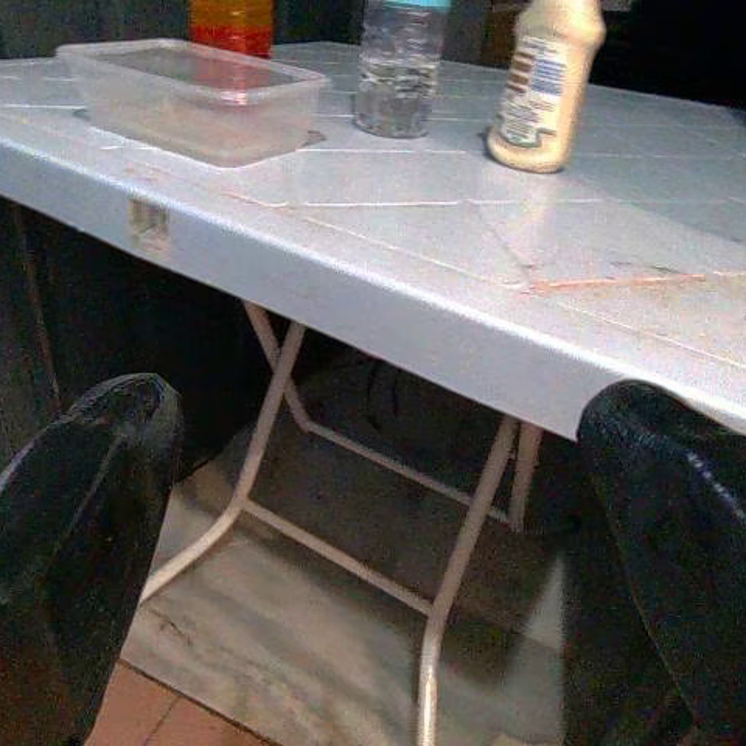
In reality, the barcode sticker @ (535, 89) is 1.4 inches wide.
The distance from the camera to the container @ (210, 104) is 14.9 inches.
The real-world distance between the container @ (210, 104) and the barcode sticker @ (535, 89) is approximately 8.3 inches.
